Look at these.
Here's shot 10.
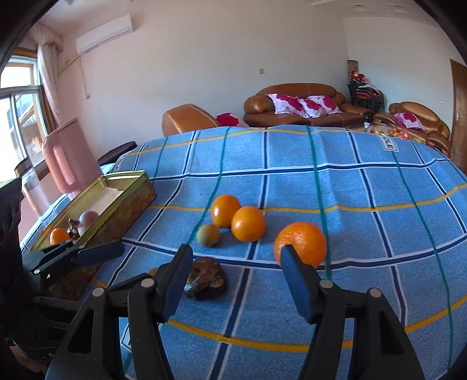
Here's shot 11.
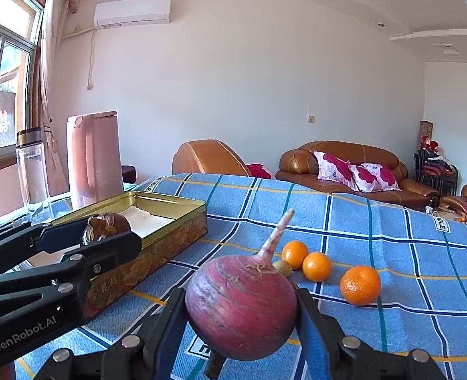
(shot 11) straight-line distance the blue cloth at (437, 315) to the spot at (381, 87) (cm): 392
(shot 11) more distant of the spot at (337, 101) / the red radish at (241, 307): spot at (337, 101)
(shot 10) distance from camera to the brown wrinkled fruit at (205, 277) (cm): 14
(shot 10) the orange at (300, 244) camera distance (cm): 14
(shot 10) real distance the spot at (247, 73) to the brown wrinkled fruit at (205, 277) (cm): 287
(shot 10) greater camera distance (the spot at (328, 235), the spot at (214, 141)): spot at (214, 141)
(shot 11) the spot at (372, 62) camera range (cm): 292
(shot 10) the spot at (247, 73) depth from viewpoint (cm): 220
